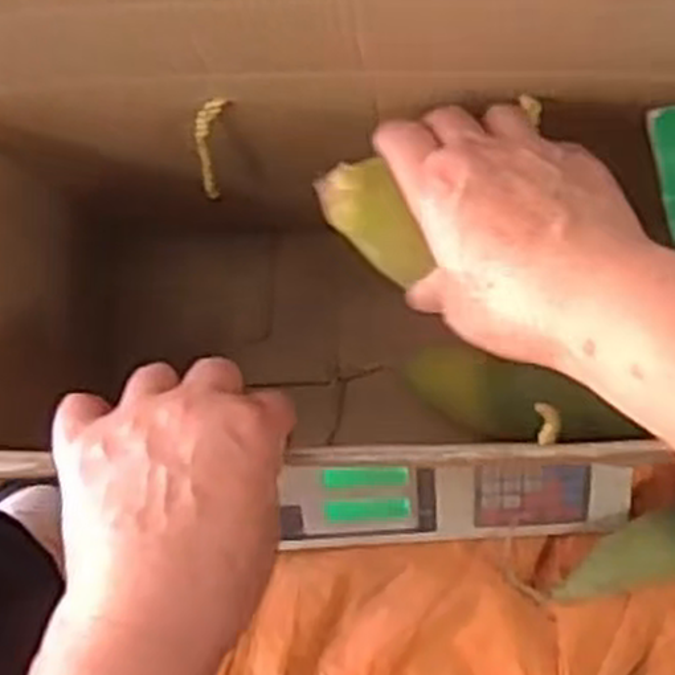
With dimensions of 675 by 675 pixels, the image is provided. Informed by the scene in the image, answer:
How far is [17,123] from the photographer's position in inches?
17.85

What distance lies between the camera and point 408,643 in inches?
28.65

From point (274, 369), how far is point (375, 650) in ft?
0.696

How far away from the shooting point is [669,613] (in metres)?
0.733

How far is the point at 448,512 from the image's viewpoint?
0.718 m

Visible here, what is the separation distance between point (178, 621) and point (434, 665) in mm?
426

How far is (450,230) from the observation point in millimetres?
368

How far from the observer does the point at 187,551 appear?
1.156 ft

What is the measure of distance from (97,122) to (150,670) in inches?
9.47

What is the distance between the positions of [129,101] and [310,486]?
34.0cm

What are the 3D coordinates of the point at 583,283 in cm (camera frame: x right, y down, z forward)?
(7.9, -1.7, 32.8)

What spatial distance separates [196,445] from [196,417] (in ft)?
0.036

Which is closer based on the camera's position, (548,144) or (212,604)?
(212,604)

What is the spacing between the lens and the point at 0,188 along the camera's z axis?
0.491 m

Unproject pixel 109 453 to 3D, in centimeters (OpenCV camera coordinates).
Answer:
(-7.9, 4.0, 37.8)

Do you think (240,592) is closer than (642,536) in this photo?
Yes

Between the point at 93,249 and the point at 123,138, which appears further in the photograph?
the point at 93,249

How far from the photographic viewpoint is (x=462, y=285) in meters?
0.365

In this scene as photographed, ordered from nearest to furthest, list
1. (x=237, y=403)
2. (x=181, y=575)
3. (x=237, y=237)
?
(x=181, y=575) < (x=237, y=403) < (x=237, y=237)

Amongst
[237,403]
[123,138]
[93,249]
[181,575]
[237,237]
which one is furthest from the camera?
[237,237]

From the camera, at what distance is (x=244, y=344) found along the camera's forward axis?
67.0 cm

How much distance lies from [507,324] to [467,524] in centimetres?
39.4

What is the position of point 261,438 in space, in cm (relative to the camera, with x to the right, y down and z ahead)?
(-2.6, 3.6, 37.9)
